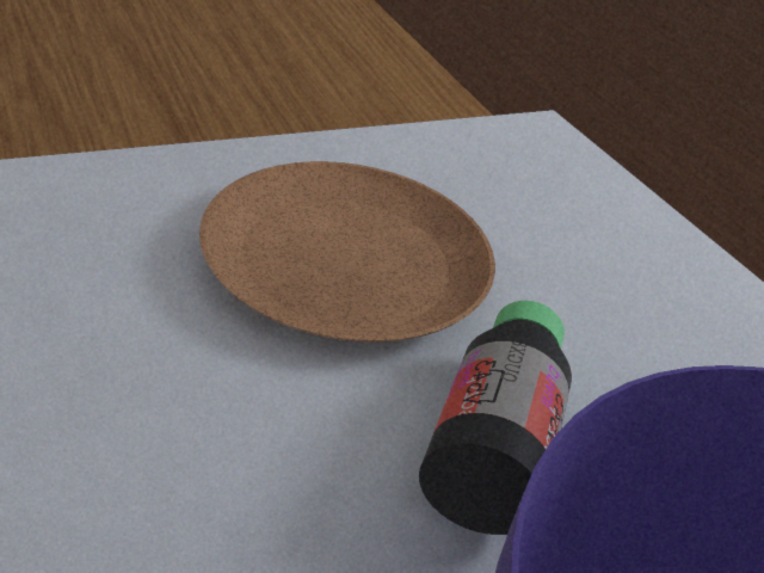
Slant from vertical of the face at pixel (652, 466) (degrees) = 9 degrees
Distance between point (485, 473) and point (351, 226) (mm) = 184 mm
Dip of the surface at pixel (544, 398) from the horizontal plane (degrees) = 32 degrees
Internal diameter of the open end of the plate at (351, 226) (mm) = 139 mm
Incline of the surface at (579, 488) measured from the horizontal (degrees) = 81 degrees
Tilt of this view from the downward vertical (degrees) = 52 degrees
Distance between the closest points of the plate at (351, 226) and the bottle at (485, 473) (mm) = 14 mm
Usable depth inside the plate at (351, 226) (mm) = 11 mm
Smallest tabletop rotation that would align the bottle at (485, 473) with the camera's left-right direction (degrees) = 71 degrees
